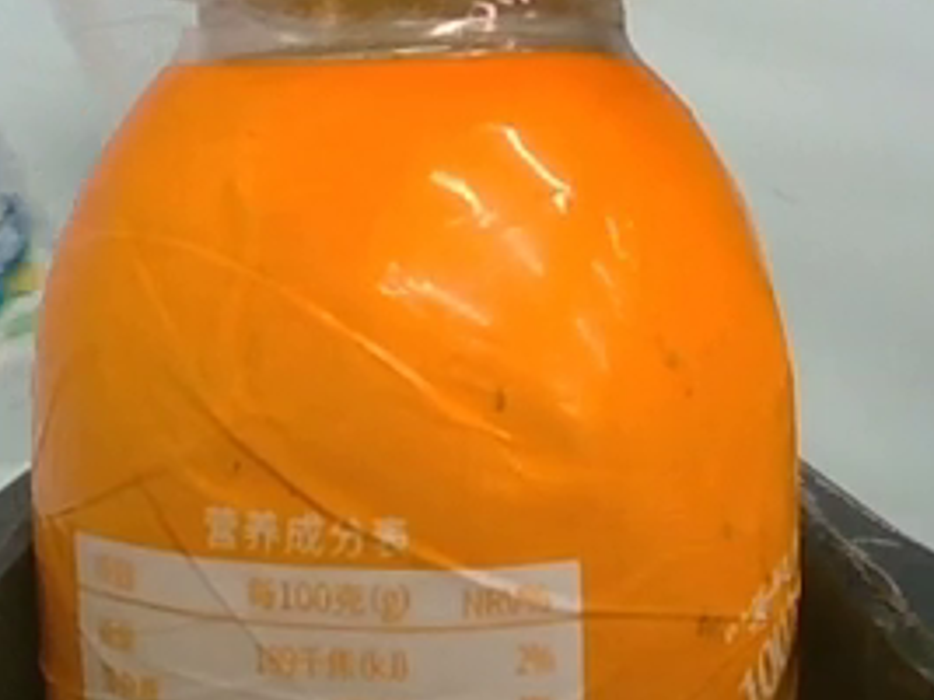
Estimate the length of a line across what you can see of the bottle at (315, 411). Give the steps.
Actual size ≈ 5.6 cm
Opposite edges: (40, 411), (792, 411)
Size in pixels = 792 − 40 = 752 px
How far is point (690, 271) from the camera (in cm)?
9.8
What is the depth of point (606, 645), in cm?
9.2
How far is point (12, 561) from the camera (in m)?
0.106
